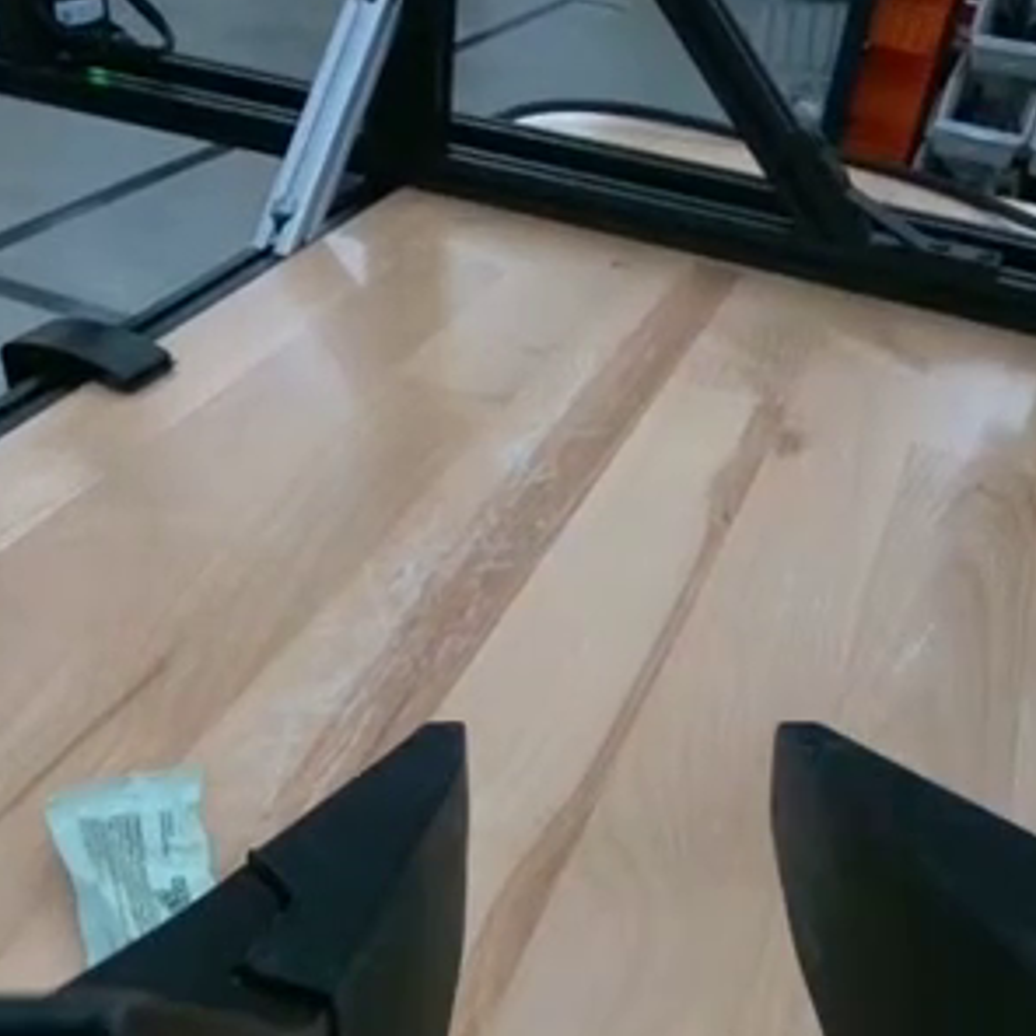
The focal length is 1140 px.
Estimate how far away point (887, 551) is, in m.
0.360
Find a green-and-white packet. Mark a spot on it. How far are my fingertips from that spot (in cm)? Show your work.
Where the fingertips would meet: pixel (614, 766), depth ≈ 10.9 cm
Green-and-white packet: pixel (124, 824), depth ≈ 24.5 cm
Ahead = object depth - fingertip depth = 24.5 - 10.9 = 13.6 cm
Right of the fingertips ≈ -9.3 cm
Down from the fingertips ≈ 3.6 cm
Total distance = √(ahead² + right² + down²) = √(13.6² + (-9.3)² + 3.6²) = 16.9 cm
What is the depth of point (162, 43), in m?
0.653
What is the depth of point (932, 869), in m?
0.074
